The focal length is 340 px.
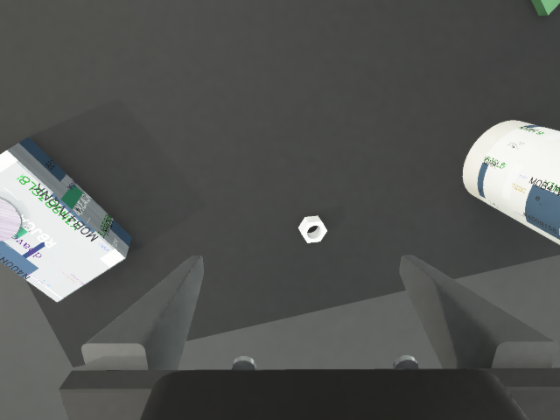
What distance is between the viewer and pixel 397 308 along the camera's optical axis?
0.302m

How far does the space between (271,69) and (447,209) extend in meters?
0.171

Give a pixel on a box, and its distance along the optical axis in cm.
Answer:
(55, 225), 17.4 cm

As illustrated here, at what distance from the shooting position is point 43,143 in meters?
0.179

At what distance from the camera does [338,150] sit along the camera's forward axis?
0.219 m

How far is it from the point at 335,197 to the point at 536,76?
156 millimetres

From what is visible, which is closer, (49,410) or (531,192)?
(531,192)

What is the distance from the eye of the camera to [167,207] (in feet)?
0.690

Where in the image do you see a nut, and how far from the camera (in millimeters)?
(316, 233), 240 millimeters

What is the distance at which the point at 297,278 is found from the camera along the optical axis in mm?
259

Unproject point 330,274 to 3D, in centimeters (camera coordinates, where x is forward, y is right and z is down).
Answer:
(26.5, 3.9, 5.0)

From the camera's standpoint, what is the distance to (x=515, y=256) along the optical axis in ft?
1.006

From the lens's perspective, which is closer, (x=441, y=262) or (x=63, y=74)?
(x=63, y=74)

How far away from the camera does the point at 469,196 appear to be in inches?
10.32

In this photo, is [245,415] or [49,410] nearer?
[245,415]

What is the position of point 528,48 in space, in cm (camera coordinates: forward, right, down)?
(21.8, 15.8, -10.3)

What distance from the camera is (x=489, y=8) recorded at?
201 millimetres

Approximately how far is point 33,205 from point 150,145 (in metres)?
0.064

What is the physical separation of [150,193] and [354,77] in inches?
5.47
